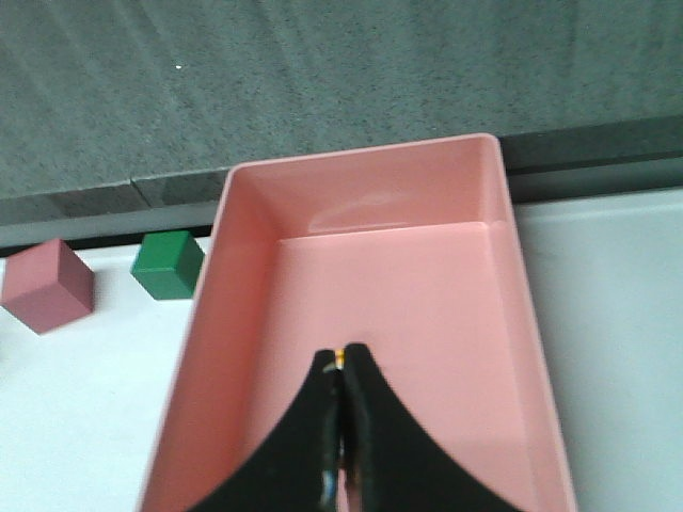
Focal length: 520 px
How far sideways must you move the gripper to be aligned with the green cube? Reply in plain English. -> With respect to the gripper tips, the lateral displacement of the green cube is 0.167 metres to the left.
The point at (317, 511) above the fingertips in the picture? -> No.
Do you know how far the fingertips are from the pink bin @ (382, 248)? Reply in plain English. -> The Euclidean distance from the gripper fingertips to the pink bin is 0.397 metres.
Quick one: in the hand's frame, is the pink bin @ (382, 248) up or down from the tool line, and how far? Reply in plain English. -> The up/down offset of the pink bin @ (382, 248) from the tool axis, in the gripper's frame, is 0.112 metres down.
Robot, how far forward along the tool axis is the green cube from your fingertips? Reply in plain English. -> The remaining forward travel before the fingers are even with the green cube is 0.369 metres.
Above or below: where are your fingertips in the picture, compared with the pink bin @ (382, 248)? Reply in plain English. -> The fingertips appear below the pink bin @ (382, 248) in the picture.
